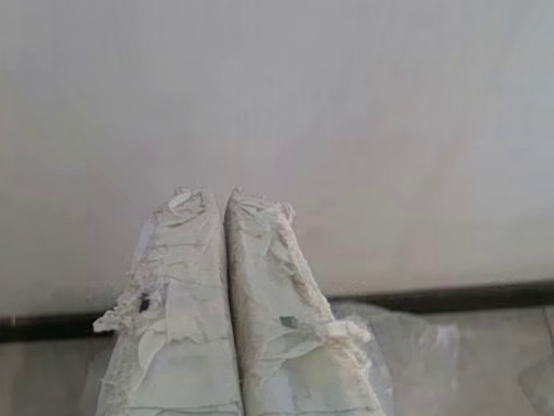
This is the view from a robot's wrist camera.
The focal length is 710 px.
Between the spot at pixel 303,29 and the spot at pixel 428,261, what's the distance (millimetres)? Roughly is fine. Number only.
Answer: 347
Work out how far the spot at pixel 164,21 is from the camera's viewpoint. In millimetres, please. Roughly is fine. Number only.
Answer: 437
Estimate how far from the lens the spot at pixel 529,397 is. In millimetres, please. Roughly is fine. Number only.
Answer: 749
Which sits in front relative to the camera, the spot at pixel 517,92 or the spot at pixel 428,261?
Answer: spot at pixel 517,92
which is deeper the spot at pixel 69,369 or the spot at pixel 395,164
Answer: spot at pixel 69,369
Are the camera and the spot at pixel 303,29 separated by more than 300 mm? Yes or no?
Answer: Yes.
